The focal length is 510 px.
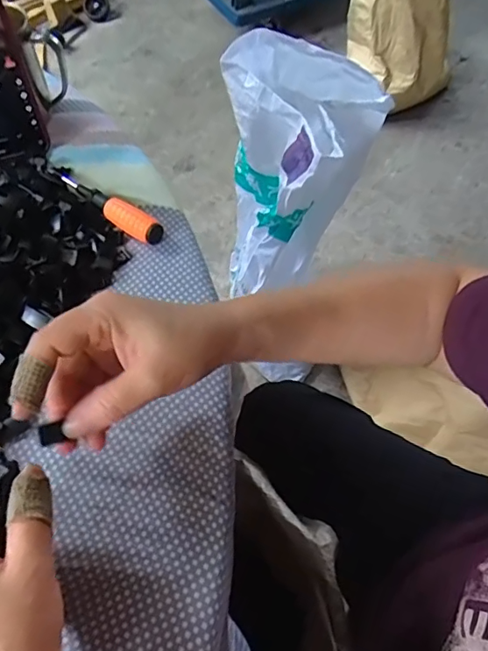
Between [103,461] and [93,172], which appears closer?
[103,461]

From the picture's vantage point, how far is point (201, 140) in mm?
1786

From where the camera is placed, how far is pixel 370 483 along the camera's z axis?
0.630 meters

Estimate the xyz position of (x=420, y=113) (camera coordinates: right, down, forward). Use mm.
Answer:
(610, -728, 1844)

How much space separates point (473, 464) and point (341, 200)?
579mm

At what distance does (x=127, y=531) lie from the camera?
29.8 centimetres

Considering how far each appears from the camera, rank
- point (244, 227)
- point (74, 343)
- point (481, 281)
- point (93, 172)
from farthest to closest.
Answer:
point (244, 227)
point (93, 172)
point (481, 281)
point (74, 343)

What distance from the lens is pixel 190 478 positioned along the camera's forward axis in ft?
1.040

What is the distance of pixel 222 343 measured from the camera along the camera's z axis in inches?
11.34

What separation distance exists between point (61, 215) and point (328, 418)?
15.59 inches

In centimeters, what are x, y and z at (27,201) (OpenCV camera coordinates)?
(-18.2, -10.3, 42.8)

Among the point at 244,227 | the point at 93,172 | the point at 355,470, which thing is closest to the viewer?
the point at 93,172

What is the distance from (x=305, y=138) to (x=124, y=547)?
26.33 inches

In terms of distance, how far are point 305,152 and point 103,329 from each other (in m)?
0.624

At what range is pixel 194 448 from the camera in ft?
1.080

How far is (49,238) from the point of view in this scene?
398 millimetres

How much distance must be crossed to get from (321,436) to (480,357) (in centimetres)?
34.4

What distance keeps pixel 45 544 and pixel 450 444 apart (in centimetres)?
91.5

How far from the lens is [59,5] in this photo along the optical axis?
238.6cm

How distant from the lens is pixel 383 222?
158.7 centimetres

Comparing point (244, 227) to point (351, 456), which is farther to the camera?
point (244, 227)

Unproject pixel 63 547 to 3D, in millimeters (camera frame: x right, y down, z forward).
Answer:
(-108, 133, 294)

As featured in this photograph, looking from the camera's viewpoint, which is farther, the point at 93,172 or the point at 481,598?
the point at 93,172
